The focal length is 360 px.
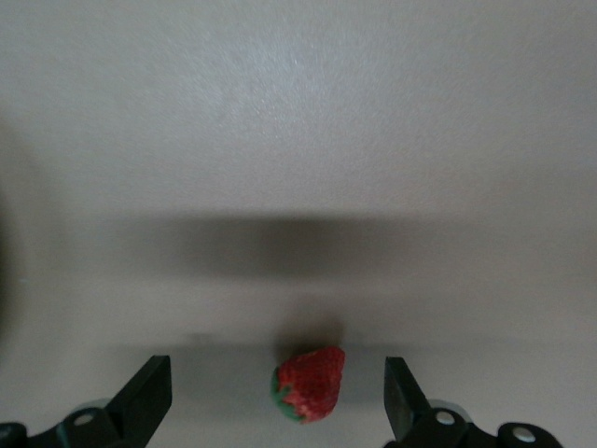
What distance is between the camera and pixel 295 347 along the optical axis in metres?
0.178

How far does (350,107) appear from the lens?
159mm

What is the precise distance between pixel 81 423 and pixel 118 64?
0.447ft

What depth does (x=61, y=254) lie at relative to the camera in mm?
167

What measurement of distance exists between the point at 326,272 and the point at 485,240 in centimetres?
7.7

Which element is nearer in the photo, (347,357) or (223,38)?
(223,38)

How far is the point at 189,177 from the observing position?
0.162 m

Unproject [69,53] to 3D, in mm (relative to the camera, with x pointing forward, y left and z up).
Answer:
(152, 98, 74)

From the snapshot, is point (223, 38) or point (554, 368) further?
point (554, 368)

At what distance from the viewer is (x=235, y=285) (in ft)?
0.563

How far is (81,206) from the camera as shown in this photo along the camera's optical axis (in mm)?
163

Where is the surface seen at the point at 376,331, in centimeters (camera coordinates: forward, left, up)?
(17.8, -3.7, -5.1)

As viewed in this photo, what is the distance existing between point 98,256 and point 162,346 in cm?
5.3

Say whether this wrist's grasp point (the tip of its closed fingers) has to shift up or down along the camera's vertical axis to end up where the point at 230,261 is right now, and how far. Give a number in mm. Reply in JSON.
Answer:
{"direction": "up", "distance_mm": 46}

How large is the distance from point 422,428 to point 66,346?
166mm

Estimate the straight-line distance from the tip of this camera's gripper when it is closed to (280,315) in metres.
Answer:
0.023

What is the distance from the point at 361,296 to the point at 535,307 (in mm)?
88

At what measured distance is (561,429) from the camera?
19.1 centimetres

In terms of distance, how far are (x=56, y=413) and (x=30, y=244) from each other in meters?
0.087

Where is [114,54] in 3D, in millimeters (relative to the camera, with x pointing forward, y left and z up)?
(152, 80, 74)

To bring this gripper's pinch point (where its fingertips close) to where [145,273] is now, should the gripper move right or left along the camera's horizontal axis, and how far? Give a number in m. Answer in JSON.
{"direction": "left", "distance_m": 0.063}

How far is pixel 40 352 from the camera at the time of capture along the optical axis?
17.4 centimetres

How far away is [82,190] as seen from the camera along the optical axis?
6.38 inches

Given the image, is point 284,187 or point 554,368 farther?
point 554,368

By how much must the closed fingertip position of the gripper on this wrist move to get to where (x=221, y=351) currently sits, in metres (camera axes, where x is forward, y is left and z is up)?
(0.013, 0.029, 0.002)
